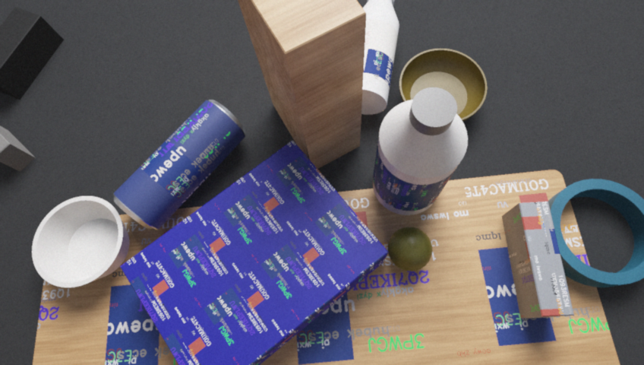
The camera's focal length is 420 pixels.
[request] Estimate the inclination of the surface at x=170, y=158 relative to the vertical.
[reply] ~84°
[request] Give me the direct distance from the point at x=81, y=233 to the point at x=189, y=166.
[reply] ~13.6 cm
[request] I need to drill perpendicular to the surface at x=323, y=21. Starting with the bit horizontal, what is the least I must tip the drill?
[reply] ~90°
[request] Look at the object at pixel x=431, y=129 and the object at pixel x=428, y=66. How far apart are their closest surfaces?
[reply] ~2.6 cm
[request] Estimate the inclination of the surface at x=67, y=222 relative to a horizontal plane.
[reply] ~72°
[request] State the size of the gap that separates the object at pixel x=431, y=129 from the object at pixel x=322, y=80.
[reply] ~2.8 cm
